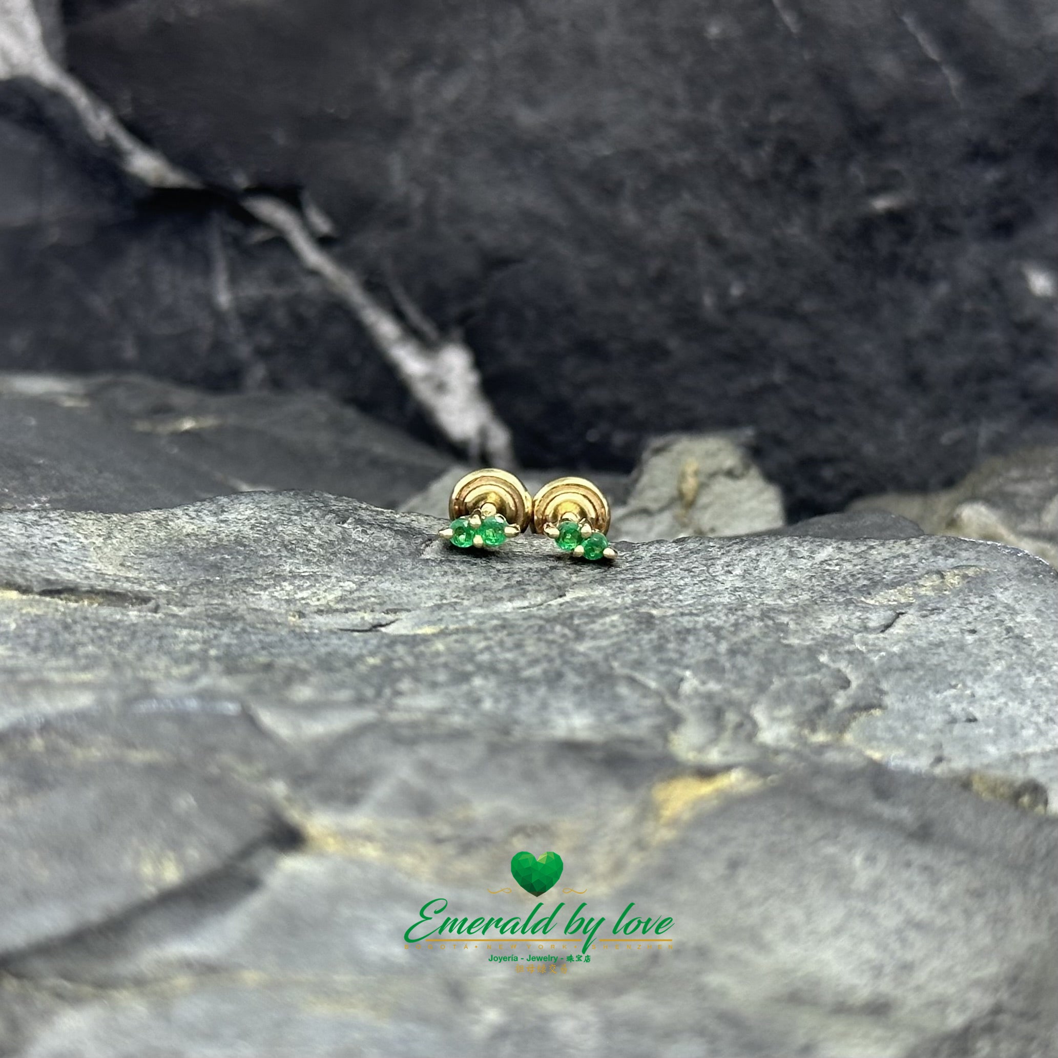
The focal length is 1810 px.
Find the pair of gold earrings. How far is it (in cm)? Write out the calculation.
Location: (519, 511)
Edge pixels: (450, 505), (608, 522)
Span in the image = sqrt((608 - 450)**2 + (522 - 505)**2) = 159 px
Actual span ~ 1.3 cm
Distance = focal length * actual span / span in the image = 1810 * 1.3 / 159 = 14.8 cm
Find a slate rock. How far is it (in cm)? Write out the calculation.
Location: (697, 491)
Edge pixels: (615, 512), (778, 489)
Span in the image = sqrt((778 - 615)**2 + (512 - 489)**2) = 165 px
Actual span ~ 1.5 cm
Distance = focal length * actual span / span in the image = 1810 * 1.5 / 165 = 16.5 cm
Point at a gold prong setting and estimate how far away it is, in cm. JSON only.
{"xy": [479, 529], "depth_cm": 13.6}
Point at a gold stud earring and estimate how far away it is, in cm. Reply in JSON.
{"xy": [486, 509], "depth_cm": 14.3}
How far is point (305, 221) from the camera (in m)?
0.173
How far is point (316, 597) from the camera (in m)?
0.126
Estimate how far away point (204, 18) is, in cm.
16.4
